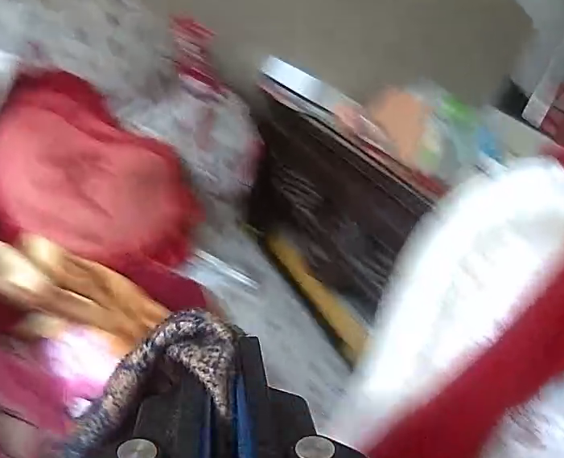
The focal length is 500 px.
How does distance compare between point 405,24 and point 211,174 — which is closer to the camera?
point 211,174

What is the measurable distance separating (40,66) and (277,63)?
66.4 cm

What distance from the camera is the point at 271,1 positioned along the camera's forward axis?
1257mm

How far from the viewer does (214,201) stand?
1061 mm

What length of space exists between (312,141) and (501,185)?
0.807 m

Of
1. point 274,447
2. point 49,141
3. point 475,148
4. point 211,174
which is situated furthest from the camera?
point 475,148

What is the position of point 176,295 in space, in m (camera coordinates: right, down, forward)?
(-0.153, 0.098, 0.711)

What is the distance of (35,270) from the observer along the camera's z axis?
451 millimetres

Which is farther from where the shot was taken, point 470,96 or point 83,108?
point 470,96

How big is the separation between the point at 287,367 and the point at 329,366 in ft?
0.362

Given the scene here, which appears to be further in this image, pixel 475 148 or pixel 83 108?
pixel 475 148

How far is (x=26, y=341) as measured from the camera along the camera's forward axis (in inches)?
17.81

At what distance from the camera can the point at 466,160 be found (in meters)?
1.297

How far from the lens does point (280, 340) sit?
80.0 cm

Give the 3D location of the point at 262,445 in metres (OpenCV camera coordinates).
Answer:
(-0.002, 0.036, 0.076)

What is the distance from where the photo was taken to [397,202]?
3.228ft

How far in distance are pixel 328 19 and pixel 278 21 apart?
0.169m

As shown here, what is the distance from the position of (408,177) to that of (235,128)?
383 millimetres

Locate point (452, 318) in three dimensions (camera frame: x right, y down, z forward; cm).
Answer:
(14.3, 7.3, 39.0)

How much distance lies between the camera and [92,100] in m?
0.849

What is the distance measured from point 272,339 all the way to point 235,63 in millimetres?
822

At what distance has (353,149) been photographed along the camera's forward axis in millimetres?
1088

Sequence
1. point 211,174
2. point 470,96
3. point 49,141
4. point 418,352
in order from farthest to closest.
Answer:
point 470,96 > point 211,174 > point 49,141 > point 418,352
